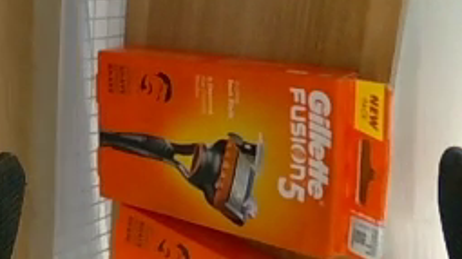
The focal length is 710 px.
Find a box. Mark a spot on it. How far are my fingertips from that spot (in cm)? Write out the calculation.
Where the fingertips would meet: pixel (223, 166), depth ~ 14.9 cm
Box: pixel (254, 151), depth ~ 40.2 cm
Ahead = object depth - fingertip depth = 40.2 - 14.9 = 25.3 cm
Right of the fingertips ~ 1.5 cm
Down from the fingertips ~ 2.3 cm
Distance = sqrt(ahead**2 + right**2 + down**2) = sqrt(25.3**2 + 1.5**2 + 2.3**2) = 25.4 cm
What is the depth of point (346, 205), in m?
0.379
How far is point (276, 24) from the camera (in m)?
0.410
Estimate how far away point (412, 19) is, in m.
0.378
